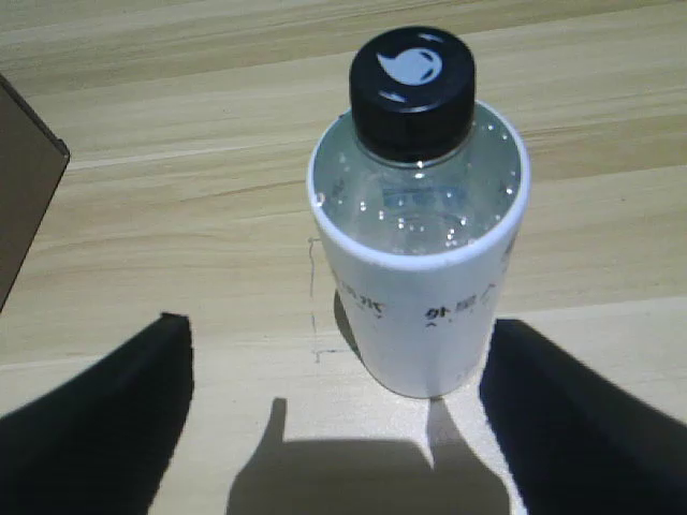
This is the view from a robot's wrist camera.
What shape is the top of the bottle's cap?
The top of the cap is round.
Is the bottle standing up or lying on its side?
Standing upright
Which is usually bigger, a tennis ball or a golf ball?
A tennis ball is usually bigger than a golf ball.
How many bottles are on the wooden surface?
There is one bottle on the wooden surface.
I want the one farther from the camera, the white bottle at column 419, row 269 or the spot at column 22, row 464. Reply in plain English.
Looks like the white bottle at column 419, row 269.
